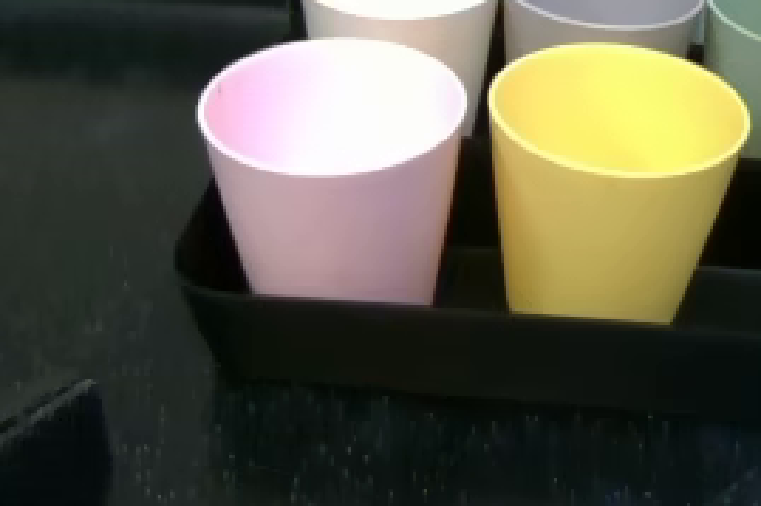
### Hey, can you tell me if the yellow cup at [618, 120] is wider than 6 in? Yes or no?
no

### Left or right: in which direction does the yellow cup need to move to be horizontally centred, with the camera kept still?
left

